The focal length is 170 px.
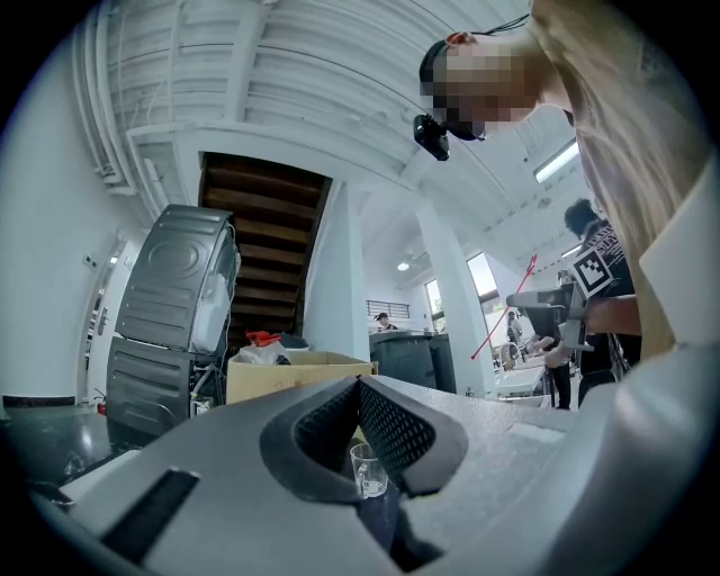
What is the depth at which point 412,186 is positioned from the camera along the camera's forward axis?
157.2 cm

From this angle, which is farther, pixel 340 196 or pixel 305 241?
pixel 305 241

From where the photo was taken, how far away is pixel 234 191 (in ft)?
4.524

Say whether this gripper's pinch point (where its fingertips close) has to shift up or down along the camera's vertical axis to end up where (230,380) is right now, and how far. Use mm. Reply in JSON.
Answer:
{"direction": "down", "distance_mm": 243}

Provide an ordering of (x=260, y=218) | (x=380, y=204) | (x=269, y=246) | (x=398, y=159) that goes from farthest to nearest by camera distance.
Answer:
1. (x=380, y=204)
2. (x=269, y=246)
3. (x=260, y=218)
4. (x=398, y=159)

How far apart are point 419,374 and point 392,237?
3.573 metres

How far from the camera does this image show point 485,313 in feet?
17.508

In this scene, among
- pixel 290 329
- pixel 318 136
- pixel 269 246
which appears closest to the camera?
pixel 318 136

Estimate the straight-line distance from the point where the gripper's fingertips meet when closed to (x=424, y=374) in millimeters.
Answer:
1292

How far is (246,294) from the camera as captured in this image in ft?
6.427

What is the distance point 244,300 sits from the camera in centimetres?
209.8

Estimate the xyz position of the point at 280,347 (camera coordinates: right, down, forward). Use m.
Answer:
(-0.399, 0.299, 0.789)

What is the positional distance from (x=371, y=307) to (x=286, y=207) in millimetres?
4580

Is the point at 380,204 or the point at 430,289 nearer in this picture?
the point at 380,204

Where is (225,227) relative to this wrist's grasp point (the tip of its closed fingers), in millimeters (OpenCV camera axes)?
(-851, -432, 764)

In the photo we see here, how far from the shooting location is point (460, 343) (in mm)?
1193

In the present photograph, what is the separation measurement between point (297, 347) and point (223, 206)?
162.2 centimetres

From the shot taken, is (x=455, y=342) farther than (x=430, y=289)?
No

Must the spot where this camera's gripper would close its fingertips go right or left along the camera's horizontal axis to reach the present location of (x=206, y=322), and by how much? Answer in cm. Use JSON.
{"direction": "left", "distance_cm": 77.9}

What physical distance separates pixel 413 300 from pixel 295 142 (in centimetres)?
604.5

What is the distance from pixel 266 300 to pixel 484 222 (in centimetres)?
346.5

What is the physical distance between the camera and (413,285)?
21.186 ft

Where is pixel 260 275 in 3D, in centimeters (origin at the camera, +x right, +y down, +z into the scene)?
(-121.3, -15.8, 190.5)

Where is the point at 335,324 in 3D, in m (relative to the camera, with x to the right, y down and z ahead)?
(-0.174, 0.265, 1.208)

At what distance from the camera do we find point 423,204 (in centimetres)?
169.8

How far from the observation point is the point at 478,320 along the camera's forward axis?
1.176 m

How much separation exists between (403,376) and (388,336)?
0.301 meters
